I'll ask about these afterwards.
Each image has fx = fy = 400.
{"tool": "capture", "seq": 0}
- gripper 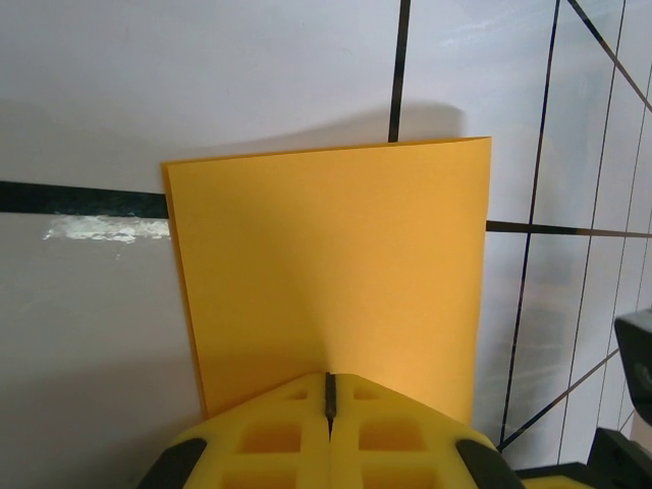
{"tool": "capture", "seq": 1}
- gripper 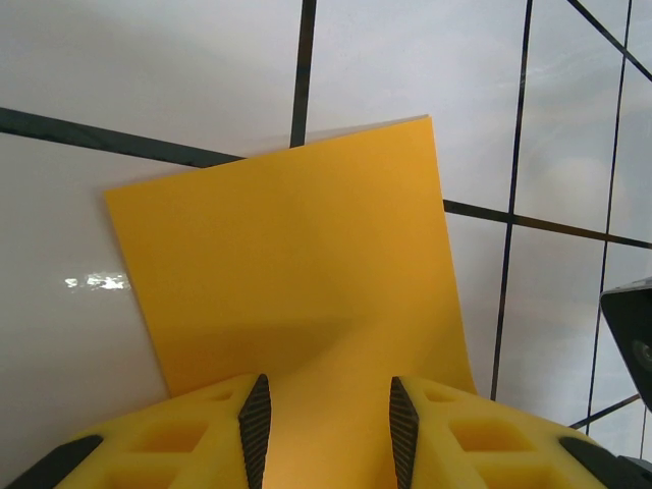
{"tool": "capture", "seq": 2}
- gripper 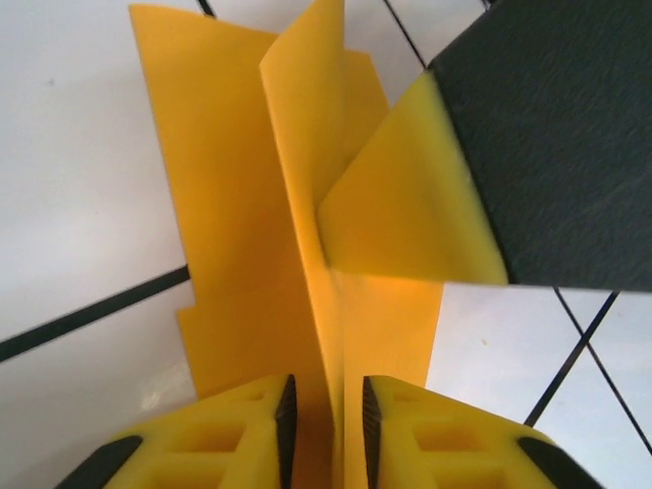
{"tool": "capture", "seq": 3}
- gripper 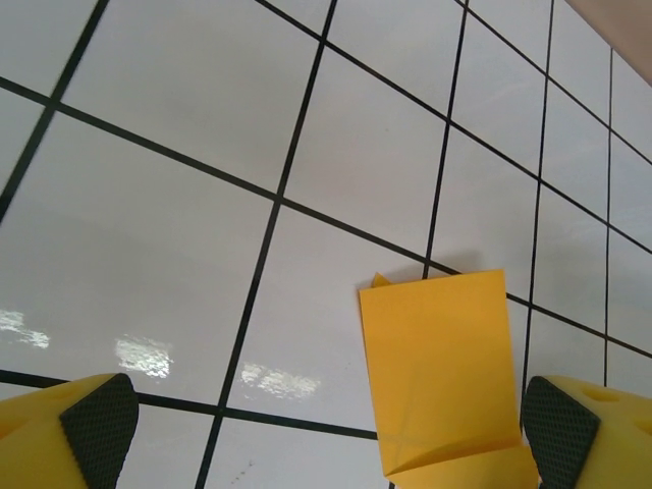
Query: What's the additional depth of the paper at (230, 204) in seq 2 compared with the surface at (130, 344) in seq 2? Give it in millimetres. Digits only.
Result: 24
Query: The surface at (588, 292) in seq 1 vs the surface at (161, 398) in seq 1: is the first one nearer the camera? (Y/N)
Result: N.
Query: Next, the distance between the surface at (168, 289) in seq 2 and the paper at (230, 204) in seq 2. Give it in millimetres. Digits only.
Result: 30
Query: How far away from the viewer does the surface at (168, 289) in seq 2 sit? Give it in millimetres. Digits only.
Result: 97
